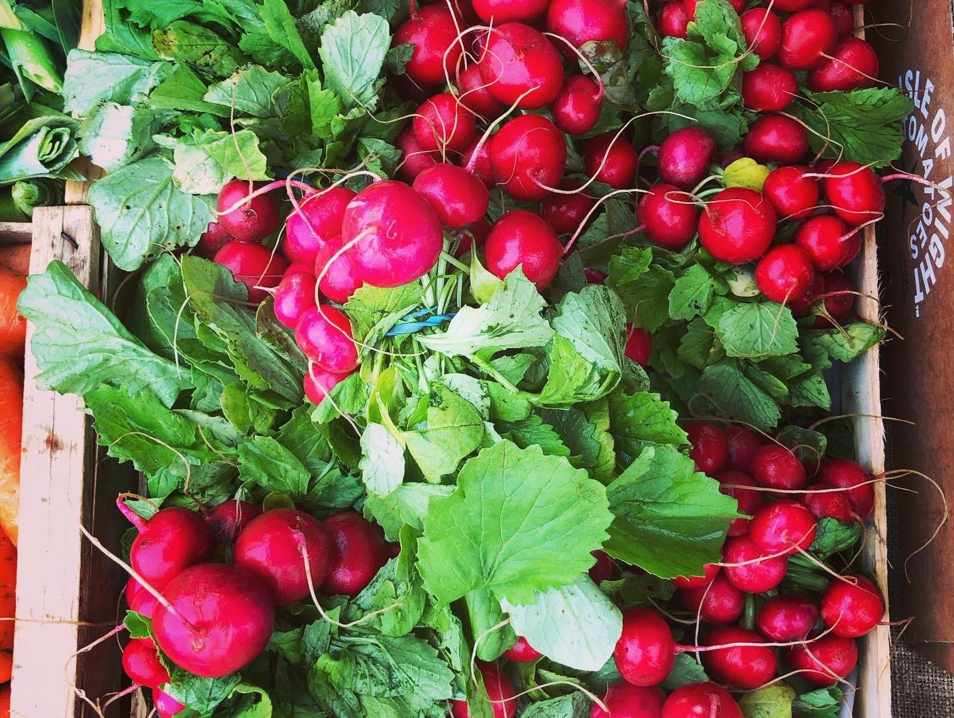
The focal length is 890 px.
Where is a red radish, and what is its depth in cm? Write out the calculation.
Pixel: (214, 620)
Edge pixels: (162, 650), (265, 589)
Size in pixels = √((265 - 162)² + (650 - 589)²) = 120 px
Actual size ≈ 4.2 cm
Distance = focal length × actual size / size in pixels = 890 × 4.2 / 120 = 31.1 cm
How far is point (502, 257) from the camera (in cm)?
32.6
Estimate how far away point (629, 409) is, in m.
0.349
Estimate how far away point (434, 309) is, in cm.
33.2
